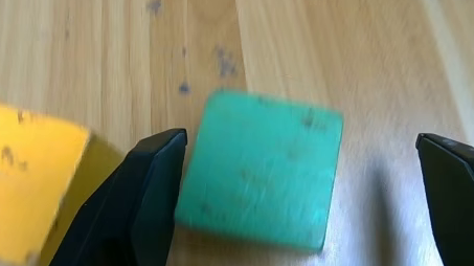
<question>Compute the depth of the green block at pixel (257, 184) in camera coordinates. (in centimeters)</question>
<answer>~11.0 centimeters</answer>
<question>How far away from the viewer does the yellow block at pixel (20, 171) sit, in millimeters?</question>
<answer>~112 millimeters</answer>
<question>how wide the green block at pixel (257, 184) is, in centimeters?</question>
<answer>~3.9 centimeters</answer>
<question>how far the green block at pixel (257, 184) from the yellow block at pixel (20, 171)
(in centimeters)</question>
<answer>~6.5 centimeters</answer>
